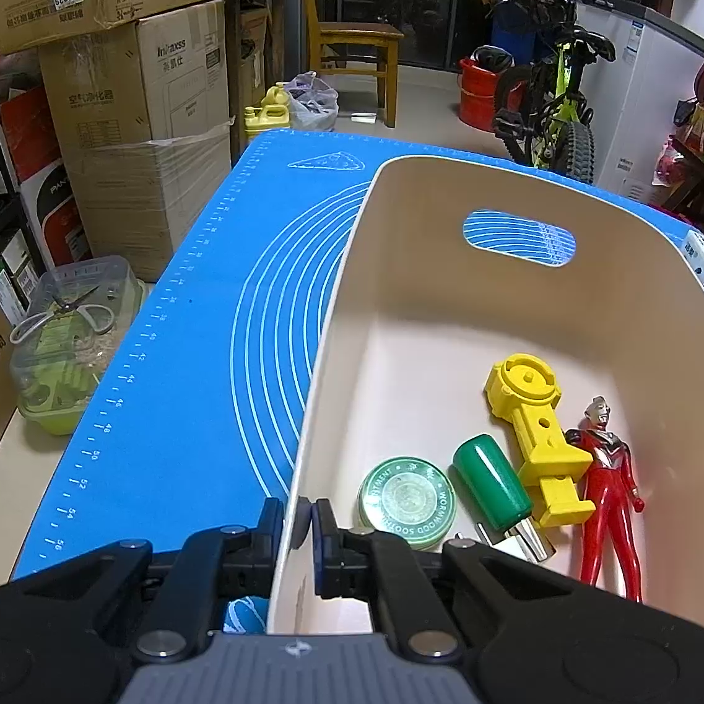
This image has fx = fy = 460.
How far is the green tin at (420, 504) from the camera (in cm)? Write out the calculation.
True size: about 4.8 cm
Opposite edges: (362, 481), (454, 518)
Size in the image = sqrt((454 - 362)^2 + (518 - 481)^2) = 99 px
Distance = focal length * true size / size in the image = 460 * 4.8 / 99 = 22.3 cm
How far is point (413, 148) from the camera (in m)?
0.519
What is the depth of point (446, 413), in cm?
27.3
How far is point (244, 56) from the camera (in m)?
1.079
